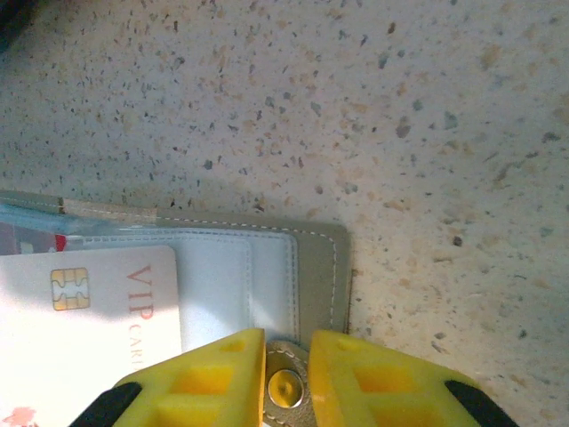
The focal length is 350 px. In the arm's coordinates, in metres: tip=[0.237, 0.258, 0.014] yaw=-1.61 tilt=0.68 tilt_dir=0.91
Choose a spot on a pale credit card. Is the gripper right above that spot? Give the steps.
Pale credit card: at (89, 330)
Spot straight below the gripper: (291, 346)
Error right in the image: about -0.046 m
Error up in the image: about 0.004 m
Image right, in the arm's axes = (cos(yaw), sin(yaw)) = (cos(-1.61), sin(-1.61)) = (-0.039, -0.999)
Image up, in the arm's axes = (-sin(yaw), cos(yaw)) = (0.999, -0.039)
Move = error right * image right + error up * image up = -0.046 * (-0.039, -0.999) + 0.004 * (0.999, -0.039) = (0.006, 0.046) m
Target = tip + move = (0.237, 0.258) + (0.006, 0.046) = (0.243, 0.304) m
Length of the move = sqrt(0.006^2 + 0.046^2) = 0.046 m
Lined up (within 0.02 m)? 0.046 >= 0.02, so no
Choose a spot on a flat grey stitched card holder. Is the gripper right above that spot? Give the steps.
Flat grey stitched card holder: at (316, 258)
Spot straight below the gripper: (291, 346)
Error right in the image: about 0.005 m
Error up in the image: about 0.024 m
Image right, in the arm's axes = (cos(yaw), sin(yaw)) = (cos(-1.61), sin(-1.61)) = (-0.039, -0.999)
Image up, in the arm's axes = (-sin(yaw), cos(yaw)) = (0.999, -0.039)
Move = error right * image right + error up * image up = 0.005 * (-0.039, -0.999) + 0.024 * (0.999, -0.039) = (0.024, -0.006) m
Target = tip + move = (0.237, 0.258) + (0.024, -0.006) = (0.261, 0.252) m
Length of the move = sqrt(0.024^2 + (-0.006)^2) = 0.025 m
Lined up (within 0.02 m)? 0.025 >= 0.02, so no
